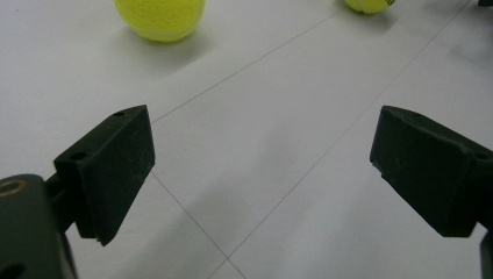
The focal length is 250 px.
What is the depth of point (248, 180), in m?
0.149
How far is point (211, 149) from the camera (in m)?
0.158
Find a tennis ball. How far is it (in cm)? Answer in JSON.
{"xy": [163, 20], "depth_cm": 17.1}
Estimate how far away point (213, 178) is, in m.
0.147
